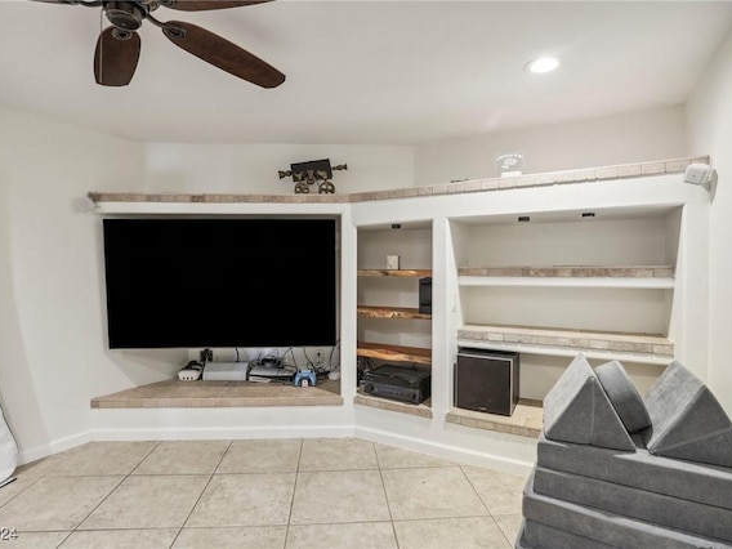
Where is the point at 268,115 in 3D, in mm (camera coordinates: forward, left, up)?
(2677, 692, 1130)

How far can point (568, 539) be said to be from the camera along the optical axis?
4.58ft

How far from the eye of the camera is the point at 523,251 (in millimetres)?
2897

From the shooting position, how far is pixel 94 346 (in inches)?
115

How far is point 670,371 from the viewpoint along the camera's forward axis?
1678mm

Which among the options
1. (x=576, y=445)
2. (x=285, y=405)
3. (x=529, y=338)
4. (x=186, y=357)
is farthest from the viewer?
(x=186, y=357)

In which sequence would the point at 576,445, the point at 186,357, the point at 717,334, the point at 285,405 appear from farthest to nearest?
the point at 186,357 > the point at 285,405 > the point at 717,334 > the point at 576,445

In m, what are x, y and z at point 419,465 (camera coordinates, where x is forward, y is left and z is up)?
(2.55, -0.36, -1.28)

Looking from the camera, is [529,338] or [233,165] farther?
[233,165]

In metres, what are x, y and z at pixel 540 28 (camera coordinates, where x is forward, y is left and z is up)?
(1.73, -0.79, 1.11)

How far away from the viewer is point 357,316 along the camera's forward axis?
10.4 ft

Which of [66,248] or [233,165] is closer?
[66,248]

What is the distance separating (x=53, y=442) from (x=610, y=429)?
11.3 ft

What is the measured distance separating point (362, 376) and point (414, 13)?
2387mm

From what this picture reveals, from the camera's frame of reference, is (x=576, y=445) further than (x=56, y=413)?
No

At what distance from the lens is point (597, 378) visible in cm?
152

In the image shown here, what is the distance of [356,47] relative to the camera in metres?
1.86

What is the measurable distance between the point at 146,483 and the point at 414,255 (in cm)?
246

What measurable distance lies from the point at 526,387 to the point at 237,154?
305 cm

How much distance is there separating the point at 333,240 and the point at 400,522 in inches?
75.3

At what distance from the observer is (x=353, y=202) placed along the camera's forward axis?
2.92m

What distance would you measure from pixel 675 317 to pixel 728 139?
92 centimetres

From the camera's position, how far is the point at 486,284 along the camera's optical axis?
8.50 feet
